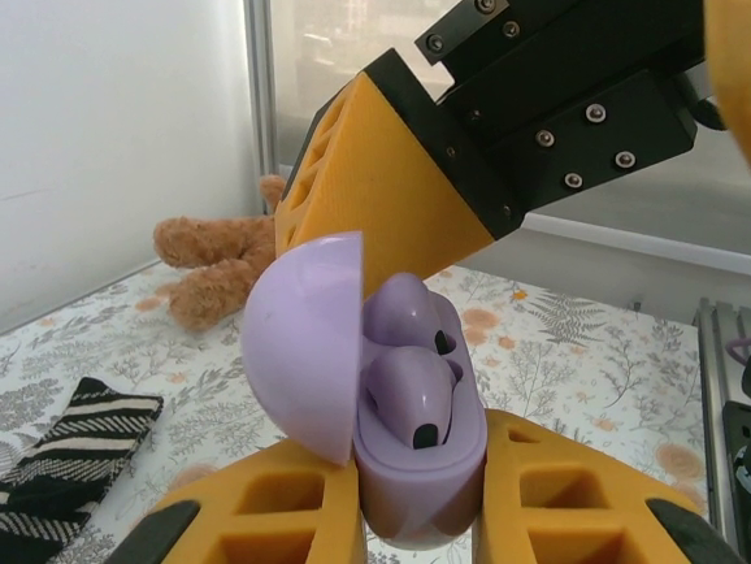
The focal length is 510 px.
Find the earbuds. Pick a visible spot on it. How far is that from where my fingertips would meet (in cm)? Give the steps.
Where the fingertips would meet: at (420, 442), depth ≈ 9.3 cm
Earbuds: at (413, 395), depth ≈ 7.2 cm
Forward = object depth - fingertip depth = 7.2 - 9.3 = -2.1 cm
Right of the fingertips ≈ -0.1 cm
Down from the fingertips ≈ -1.5 cm
Total distance = √(forward² + right² + down²) = √((-2.1)² + (-0.1)² + (-1.5)²) = 2.6 cm
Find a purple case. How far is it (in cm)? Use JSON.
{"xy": [422, 487], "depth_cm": 6.9}
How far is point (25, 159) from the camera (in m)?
0.595
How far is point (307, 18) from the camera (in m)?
0.846
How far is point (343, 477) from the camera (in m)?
0.071
